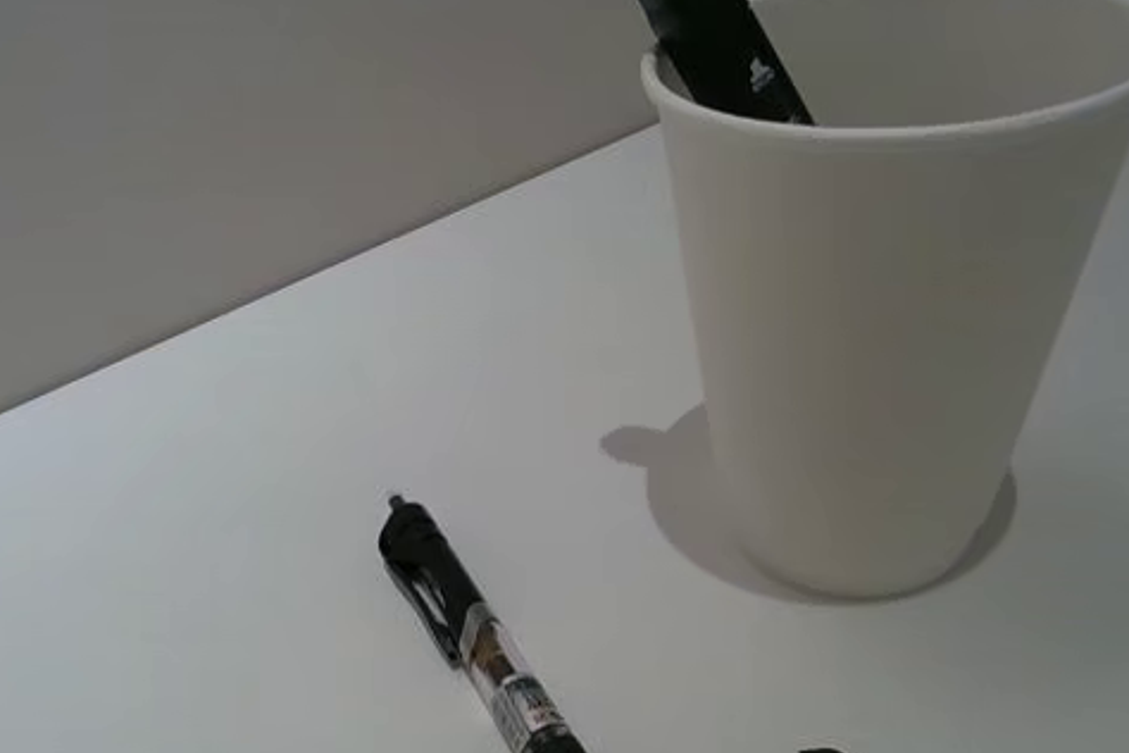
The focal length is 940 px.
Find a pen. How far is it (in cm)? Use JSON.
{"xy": [703, 22], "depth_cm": 17.7}
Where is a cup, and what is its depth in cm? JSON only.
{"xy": [884, 256], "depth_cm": 16.1}
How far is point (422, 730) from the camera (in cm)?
23.0
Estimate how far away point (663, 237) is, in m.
0.395
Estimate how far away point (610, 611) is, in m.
0.250
